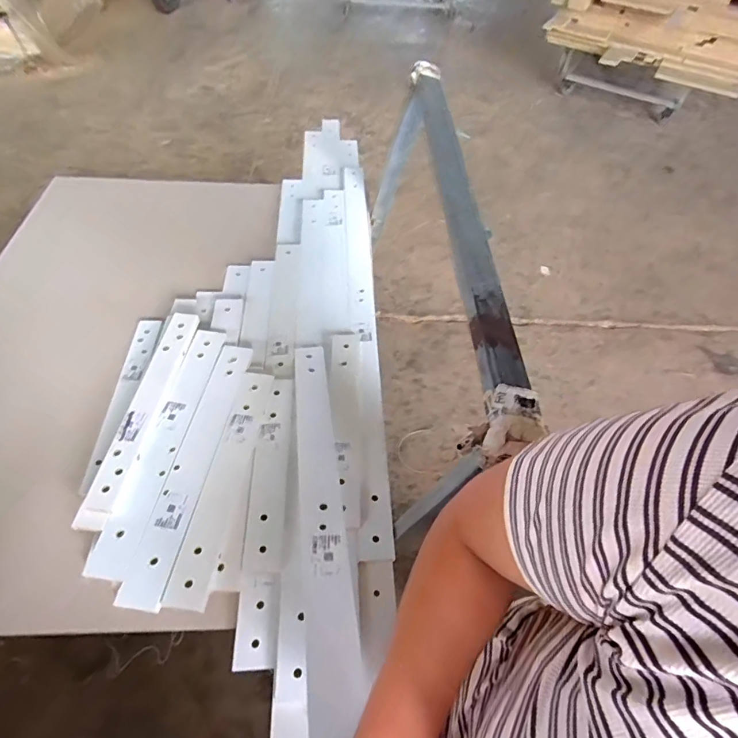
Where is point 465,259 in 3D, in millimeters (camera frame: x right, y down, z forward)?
(130, -148, 597)

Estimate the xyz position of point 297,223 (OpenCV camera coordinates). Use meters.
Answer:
(-0.195, -0.396, 1.202)

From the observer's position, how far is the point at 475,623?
35.5cm

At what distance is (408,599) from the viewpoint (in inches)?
14.48

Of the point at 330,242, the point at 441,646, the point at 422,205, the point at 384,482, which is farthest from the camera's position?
the point at 422,205

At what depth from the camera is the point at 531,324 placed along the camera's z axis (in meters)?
1.855

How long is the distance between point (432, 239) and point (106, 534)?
1.771m

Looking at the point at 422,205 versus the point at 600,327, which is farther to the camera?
the point at 422,205

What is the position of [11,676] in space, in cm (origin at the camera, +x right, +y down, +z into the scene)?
(-87.7, 75.4, 108.0)

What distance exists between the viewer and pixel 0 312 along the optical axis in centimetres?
81.8

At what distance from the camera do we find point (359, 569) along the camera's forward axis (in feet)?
2.295

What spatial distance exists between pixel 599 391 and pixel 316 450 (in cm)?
128.8

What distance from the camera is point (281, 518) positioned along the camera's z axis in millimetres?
721

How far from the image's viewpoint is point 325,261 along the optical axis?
43.88 inches

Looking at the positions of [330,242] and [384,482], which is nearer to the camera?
[384,482]

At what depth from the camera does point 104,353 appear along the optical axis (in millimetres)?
940

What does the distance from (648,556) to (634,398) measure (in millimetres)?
1677

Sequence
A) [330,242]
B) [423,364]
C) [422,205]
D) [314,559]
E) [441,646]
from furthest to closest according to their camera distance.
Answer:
1. [422,205]
2. [423,364]
3. [330,242]
4. [314,559]
5. [441,646]

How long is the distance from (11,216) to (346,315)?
2.144m

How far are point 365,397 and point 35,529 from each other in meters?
0.606

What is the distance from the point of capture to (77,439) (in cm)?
87.4

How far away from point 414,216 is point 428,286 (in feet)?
1.304

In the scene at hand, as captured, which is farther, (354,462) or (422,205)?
(422,205)
